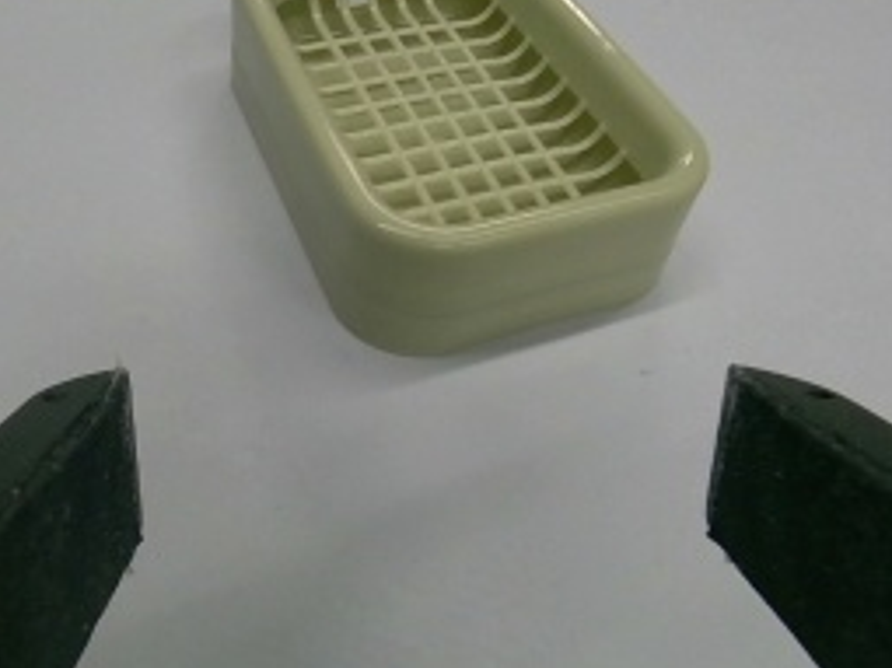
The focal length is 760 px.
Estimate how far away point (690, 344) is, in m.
0.17
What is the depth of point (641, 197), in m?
0.16
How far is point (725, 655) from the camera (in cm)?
13.4
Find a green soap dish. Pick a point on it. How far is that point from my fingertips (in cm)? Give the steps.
Where the fingertips would meet: pixel (411, 418), depth ~ 11.4 cm
Green soap dish: pixel (487, 159), depth ~ 19.1 cm
Ahead = object depth - fingertip depth = 19.1 - 11.4 = 7.7 cm
Right of the fingertips ~ 2.6 cm
Down from the fingertips ~ -6.0 cm
Total distance = sqrt(ahead**2 + right**2 + down**2) = sqrt(7.7**2 + 2.6**2 + (-6.0)**2) = 10.1 cm
